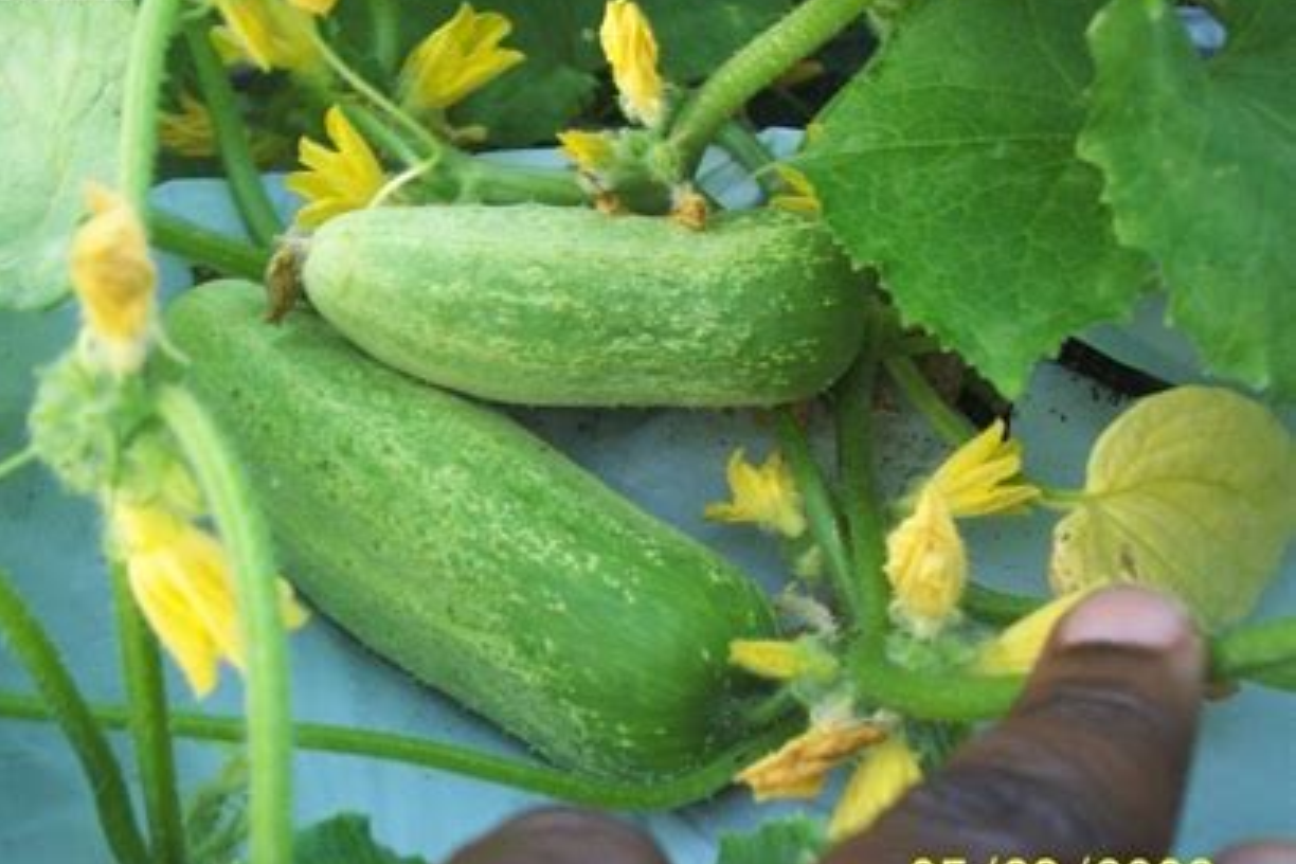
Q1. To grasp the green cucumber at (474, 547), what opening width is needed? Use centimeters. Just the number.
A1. 4.2

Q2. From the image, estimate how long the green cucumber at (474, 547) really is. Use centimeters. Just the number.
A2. 11.5

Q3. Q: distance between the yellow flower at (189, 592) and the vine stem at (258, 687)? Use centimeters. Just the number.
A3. 3.6

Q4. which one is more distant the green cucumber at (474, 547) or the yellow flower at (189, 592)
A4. green cucumber

